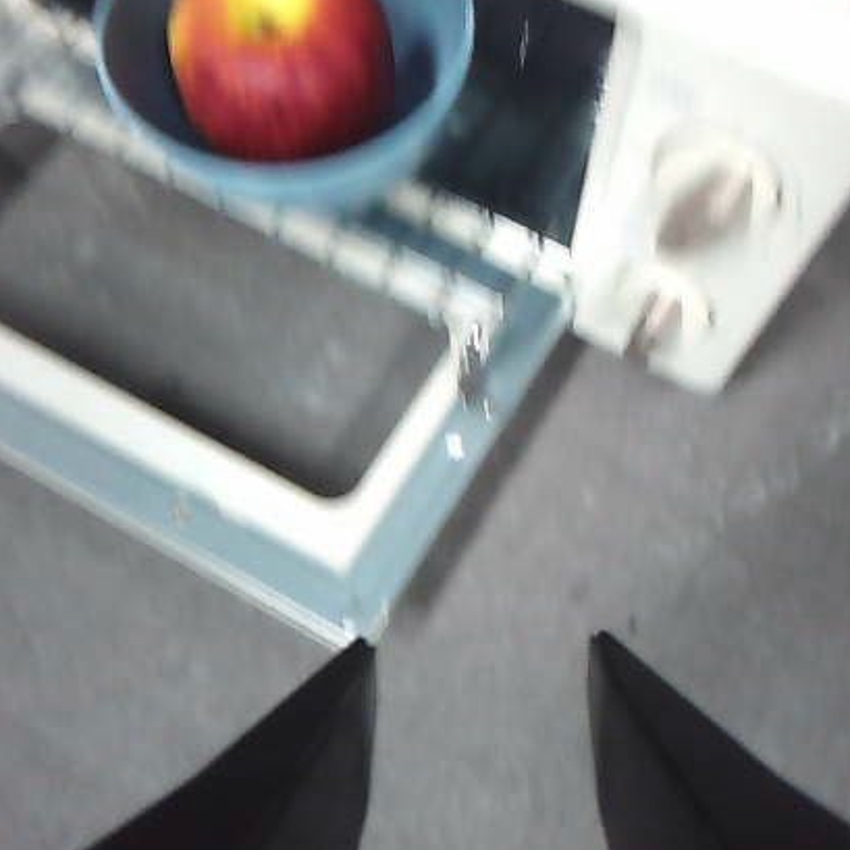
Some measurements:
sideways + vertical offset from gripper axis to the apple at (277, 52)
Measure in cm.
6.3 centimetres to the left / 7.9 centimetres up
